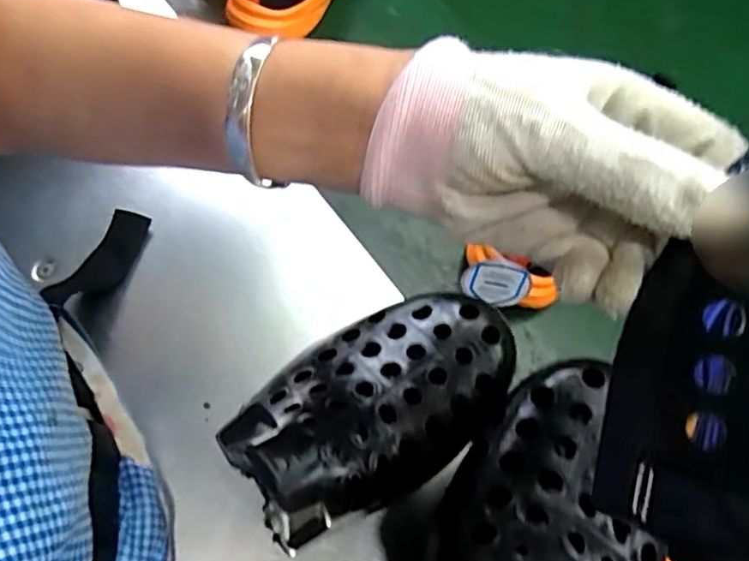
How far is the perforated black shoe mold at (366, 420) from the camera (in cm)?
30.3
